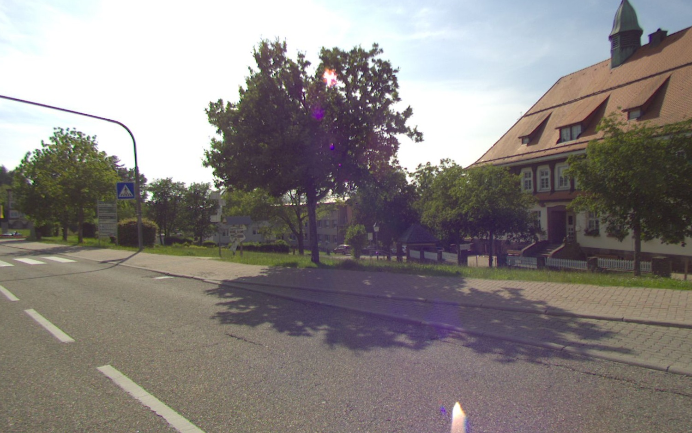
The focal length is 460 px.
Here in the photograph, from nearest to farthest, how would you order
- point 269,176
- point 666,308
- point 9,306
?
point 666,308
point 9,306
point 269,176

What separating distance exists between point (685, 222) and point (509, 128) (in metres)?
28.6

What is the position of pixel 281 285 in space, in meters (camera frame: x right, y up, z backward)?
(-1.42, -1.50, -10.33)

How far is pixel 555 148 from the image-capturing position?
3752 cm

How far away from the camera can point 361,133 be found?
11340 mm

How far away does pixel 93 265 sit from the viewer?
16.9m

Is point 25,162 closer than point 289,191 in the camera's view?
No

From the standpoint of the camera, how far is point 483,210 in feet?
98.3

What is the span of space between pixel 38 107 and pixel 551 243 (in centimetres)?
3597

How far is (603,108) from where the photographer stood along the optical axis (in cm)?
3598

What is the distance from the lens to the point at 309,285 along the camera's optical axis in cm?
1023

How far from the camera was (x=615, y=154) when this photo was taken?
72.2 feet

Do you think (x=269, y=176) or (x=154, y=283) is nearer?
(x=154, y=283)

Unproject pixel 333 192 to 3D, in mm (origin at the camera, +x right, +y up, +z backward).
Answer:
(-385, 724, -14479)

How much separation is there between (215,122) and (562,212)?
33.5m

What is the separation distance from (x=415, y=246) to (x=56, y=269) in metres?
36.2

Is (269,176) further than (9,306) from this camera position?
Yes

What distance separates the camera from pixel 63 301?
9.12 meters

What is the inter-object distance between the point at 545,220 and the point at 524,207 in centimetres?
849

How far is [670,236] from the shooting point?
23.0m

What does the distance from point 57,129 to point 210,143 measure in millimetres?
45411

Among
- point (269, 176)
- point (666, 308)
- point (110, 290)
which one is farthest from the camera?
point (269, 176)

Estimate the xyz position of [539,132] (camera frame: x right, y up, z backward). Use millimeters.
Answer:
(17974, 7528, -42099)
